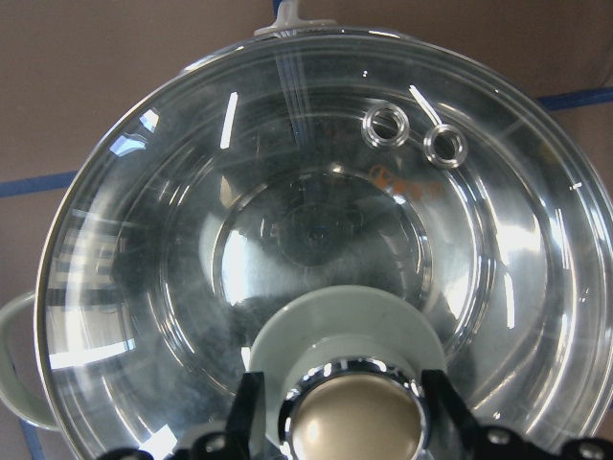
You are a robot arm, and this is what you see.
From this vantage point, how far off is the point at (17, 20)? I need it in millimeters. 272mm
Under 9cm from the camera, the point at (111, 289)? nope
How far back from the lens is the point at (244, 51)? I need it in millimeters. 163mm
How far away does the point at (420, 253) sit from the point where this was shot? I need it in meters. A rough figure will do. 0.27m
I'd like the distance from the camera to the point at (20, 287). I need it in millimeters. 311mm
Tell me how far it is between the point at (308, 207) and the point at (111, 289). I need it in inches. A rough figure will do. 5in
